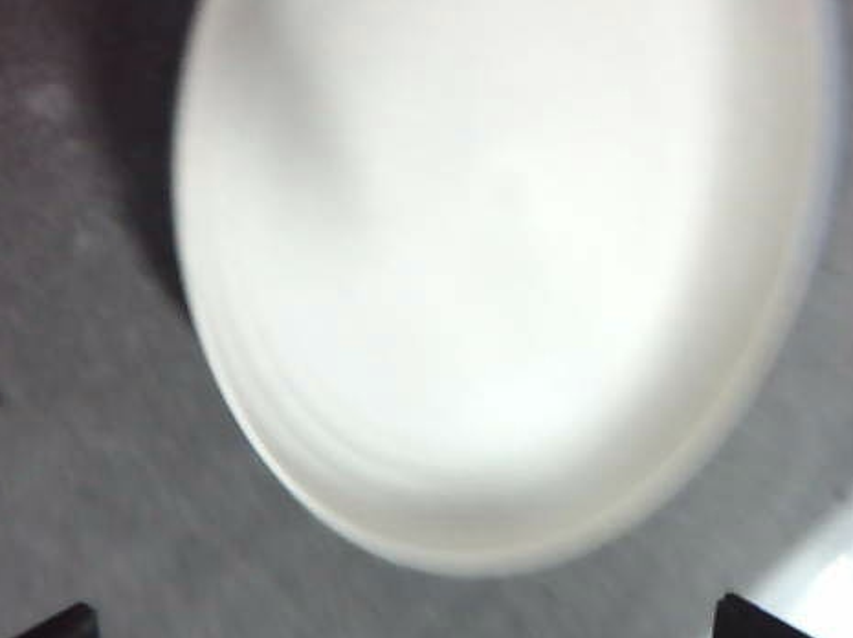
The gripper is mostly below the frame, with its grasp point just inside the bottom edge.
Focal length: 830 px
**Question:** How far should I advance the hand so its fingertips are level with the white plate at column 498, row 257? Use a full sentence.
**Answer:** The white plate at column 498, row 257 lies ahead of the gripper tips, along the gripper axis, by 5.1 in.

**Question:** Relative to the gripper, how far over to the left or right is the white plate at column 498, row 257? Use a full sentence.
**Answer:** The lateral move that lines the hand up with the white plate at column 498, row 257 is 0.9 in right.

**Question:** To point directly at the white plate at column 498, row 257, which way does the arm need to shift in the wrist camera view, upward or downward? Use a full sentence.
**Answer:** In the camera picture, the jaws need to travel toward the white plate at column 498, row 257 by going up.

